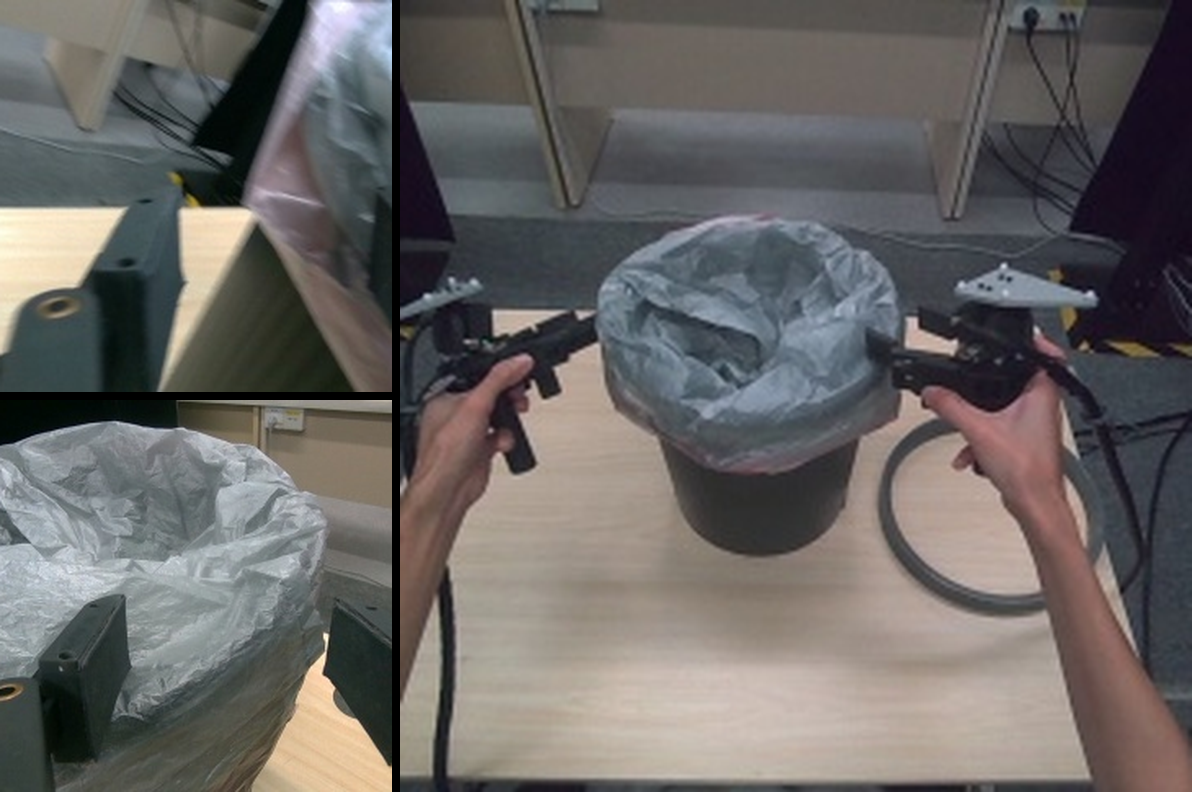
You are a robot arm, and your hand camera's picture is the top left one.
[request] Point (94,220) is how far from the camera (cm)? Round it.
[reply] around 46 cm
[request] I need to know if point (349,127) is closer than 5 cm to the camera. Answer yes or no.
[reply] no
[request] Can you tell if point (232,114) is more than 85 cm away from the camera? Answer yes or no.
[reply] yes
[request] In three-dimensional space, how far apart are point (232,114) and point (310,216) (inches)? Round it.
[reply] around 61 in
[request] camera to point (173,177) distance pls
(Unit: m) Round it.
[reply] around 1.83 m
